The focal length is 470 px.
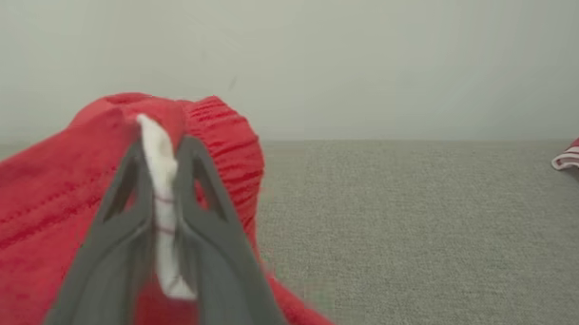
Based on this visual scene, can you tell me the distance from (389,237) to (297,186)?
0.07 m

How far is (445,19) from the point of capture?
19.33 inches

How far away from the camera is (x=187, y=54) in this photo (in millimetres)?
512

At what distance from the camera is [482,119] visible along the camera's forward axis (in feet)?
1.78

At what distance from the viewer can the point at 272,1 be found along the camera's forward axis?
48.2cm

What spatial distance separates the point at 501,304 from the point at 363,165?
0.14 m

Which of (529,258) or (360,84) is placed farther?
(360,84)

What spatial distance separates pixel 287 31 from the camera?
49.8 centimetres

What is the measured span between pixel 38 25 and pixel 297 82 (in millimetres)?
312

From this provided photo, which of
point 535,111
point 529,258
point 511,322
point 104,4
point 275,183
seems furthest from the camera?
point 535,111

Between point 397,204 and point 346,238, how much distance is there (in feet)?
0.17

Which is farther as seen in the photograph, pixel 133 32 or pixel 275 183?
pixel 133 32

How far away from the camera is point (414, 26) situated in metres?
0.49

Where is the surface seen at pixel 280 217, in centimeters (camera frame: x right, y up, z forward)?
(-0.6, -3.4, 30.5)

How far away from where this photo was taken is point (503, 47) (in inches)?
19.85

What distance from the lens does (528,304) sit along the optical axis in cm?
24.9

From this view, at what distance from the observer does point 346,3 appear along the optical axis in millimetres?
483

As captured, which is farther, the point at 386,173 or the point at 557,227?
the point at 386,173

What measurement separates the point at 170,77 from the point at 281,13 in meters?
0.15

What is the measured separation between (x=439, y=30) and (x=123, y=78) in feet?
1.14

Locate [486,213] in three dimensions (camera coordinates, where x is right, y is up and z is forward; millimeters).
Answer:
(116, -30, 312)

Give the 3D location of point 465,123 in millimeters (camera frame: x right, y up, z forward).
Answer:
(185, 44, 546)

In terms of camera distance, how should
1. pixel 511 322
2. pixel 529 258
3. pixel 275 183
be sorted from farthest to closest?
pixel 275 183 → pixel 529 258 → pixel 511 322
